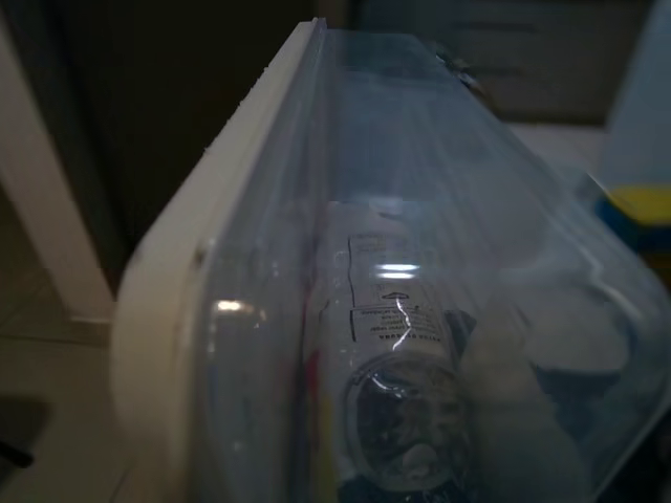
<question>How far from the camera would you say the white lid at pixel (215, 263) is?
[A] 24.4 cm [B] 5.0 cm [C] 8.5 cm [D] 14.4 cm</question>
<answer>C</answer>
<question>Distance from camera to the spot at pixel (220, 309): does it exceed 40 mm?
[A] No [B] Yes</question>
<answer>B</answer>
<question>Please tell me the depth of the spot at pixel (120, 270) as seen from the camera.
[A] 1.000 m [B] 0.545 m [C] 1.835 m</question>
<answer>A</answer>
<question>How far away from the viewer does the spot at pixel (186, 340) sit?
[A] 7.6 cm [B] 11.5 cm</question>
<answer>A</answer>
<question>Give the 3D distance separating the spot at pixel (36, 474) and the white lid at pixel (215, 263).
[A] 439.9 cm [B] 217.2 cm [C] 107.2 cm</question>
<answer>C</answer>
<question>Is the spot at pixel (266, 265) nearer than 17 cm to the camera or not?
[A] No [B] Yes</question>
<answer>B</answer>
